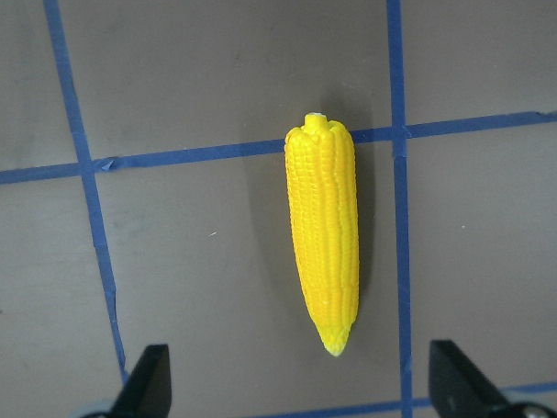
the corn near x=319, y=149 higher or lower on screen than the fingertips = higher
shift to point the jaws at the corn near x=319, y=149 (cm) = right by 2.2, up by 7.7
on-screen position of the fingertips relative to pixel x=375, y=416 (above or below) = above
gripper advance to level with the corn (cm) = 12.3
